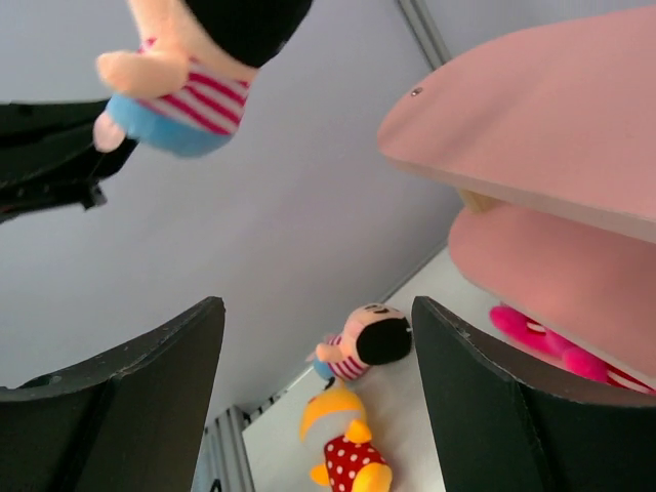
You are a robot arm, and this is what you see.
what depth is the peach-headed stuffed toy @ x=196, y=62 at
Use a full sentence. From where the picture was taken, the peach-headed stuffed toy @ x=196, y=62 is about 23.1 cm away.
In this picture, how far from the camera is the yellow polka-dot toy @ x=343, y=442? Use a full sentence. The z-distance from the camera to the yellow polka-dot toy @ x=343, y=442 is 53.5 cm.
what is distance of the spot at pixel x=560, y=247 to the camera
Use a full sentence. The scene depth at the spot at pixel x=560, y=247 is 38.3 cm.
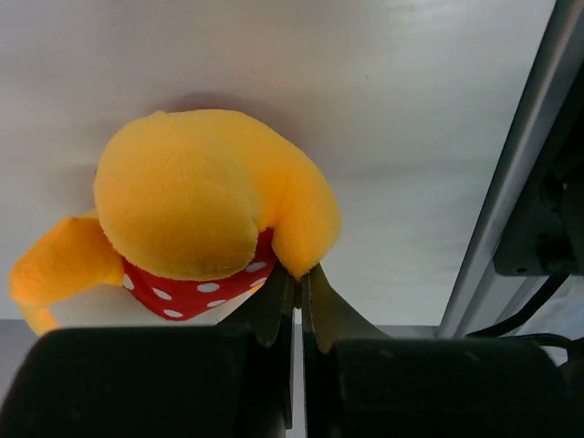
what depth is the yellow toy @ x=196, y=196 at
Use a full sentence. From where the picture was taken, the yellow toy @ x=196, y=196 is about 11.4 cm away.
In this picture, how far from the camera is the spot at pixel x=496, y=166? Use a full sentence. The z-distance from the camera to the spot at pixel x=496, y=166 is 17.0 cm.
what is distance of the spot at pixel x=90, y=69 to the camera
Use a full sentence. The scene depth at the spot at pixel x=90, y=69 is 13.9 cm.
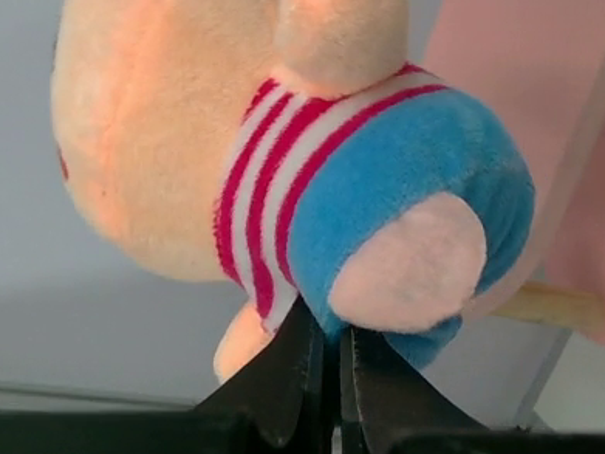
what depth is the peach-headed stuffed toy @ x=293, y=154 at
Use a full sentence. From where the picture was taken, the peach-headed stuffed toy @ x=293, y=154 is about 12.7 cm away.
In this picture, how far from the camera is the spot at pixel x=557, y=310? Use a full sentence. The z-distance from the camera to the spot at pixel x=557, y=310 is 42.7 cm.
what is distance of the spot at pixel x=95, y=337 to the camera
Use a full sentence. The scene depth at the spot at pixel x=95, y=337 is 58.1 cm.
